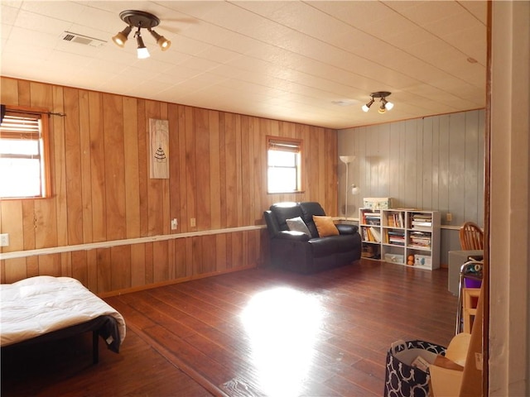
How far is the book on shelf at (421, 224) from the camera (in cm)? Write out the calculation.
Opposite edges: (411, 223), (432, 224)
Real span ≈ 31.8 cm
Span in pixels = √((432 - 411)² + (224 - 223)²) = 21 px
Focal length ≈ 360 px
Distance from the camera = focal length · real span / span in pixels = 360 · 31.8 / 21 = 545.1 cm
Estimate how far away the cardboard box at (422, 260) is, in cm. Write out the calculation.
Opposite edges: (414, 261), (431, 261)
Real span ≈ 25.7 cm
Span in pixels = 431 - 414 = 17 px
Distance from the camera = focal length · real span / span in pixels = 360 · 25.7 / 17 = 544.2 cm
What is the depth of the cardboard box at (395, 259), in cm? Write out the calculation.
Opposite edges: (383, 257), (403, 259)
Real span ≈ 32.9 cm
Span in pixels = √((403 - 383)² + (259 - 257)²) = 20 px
Distance from the camera = focal length · real span / span in pixels = 360 · 32.9 / 20 = 592.2 cm
